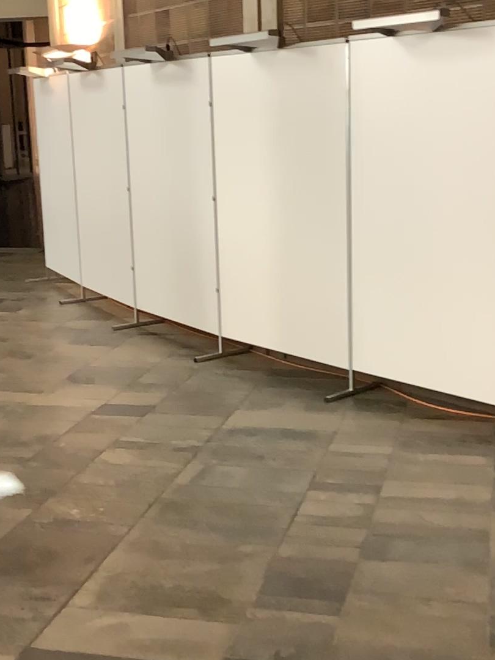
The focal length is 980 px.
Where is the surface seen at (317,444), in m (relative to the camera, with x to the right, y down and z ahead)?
(0.34, 0.54, 4.68)

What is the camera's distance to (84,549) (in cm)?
365

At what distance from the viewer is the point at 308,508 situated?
3.95 meters

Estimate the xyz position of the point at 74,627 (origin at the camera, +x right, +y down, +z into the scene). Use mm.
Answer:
(-540, 931, 3119)

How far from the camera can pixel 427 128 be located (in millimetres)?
4759

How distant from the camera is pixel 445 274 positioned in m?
4.84

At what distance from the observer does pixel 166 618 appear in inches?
124

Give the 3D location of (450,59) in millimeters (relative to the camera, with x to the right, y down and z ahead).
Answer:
(975, -1298, 4602)

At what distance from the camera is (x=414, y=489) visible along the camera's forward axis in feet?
13.4

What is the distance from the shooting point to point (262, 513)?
393 cm

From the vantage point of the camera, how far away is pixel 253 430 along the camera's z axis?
16.1 feet

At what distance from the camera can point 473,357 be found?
4825 mm
